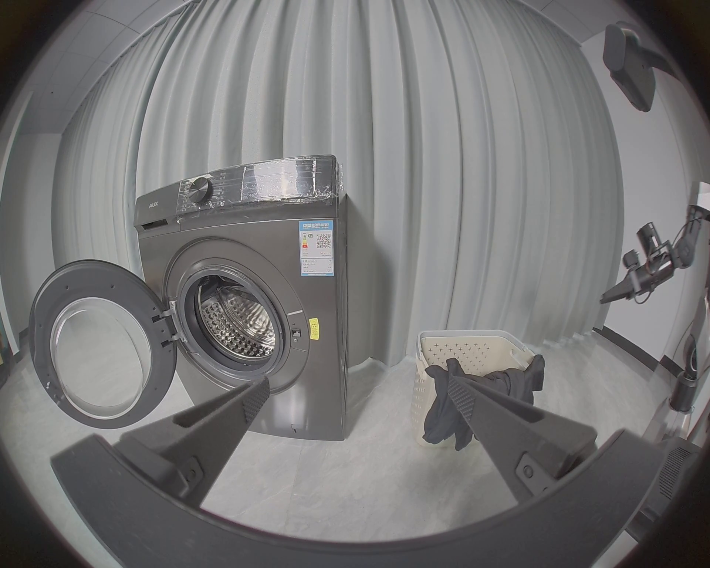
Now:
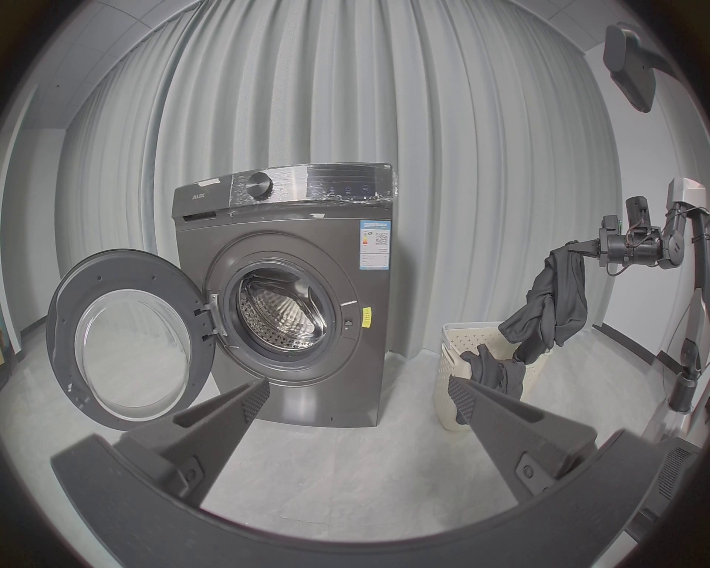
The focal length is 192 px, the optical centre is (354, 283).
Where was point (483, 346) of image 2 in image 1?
[454, 360]
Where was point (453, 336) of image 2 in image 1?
[431, 344]
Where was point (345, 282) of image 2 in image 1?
[289, 290]
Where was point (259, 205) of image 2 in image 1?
[201, 211]
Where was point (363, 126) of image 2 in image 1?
[336, 121]
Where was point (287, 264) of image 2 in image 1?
[230, 271]
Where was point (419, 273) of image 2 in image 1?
[396, 276]
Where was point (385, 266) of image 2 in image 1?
[329, 272]
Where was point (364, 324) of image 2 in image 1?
[312, 336]
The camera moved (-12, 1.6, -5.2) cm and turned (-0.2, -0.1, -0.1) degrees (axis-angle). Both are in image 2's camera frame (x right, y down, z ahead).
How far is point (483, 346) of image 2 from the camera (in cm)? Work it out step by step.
Match in image 1: (454, 360)
Lens distortion: too large to triangulate
Estimated depth ≈ 47.3 cm
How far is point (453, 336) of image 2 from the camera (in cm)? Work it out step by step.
Match in image 1: (431, 344)
Lens distortion: too large to triangulate
Estimated depth ≈ 71.6 cm
